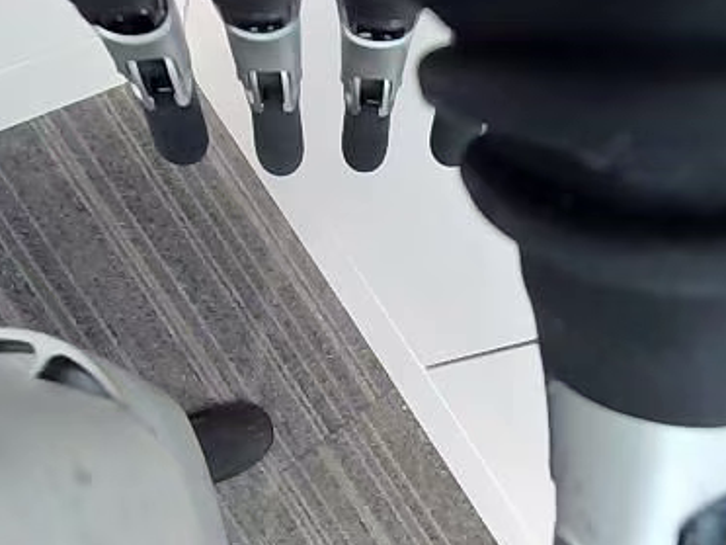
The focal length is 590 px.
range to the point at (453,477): 0.637 m
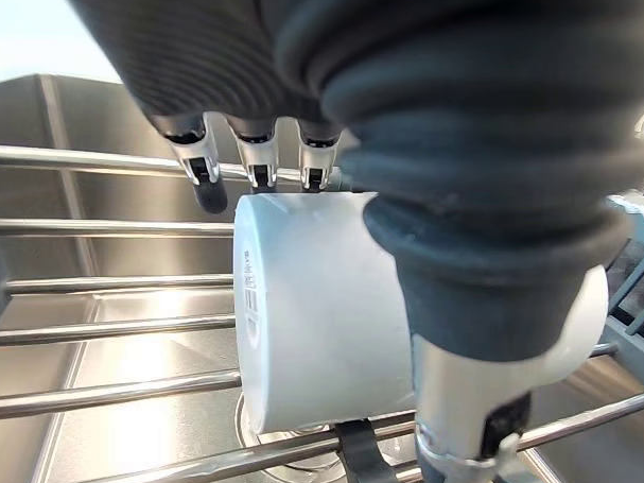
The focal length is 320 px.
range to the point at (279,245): 0.105 m
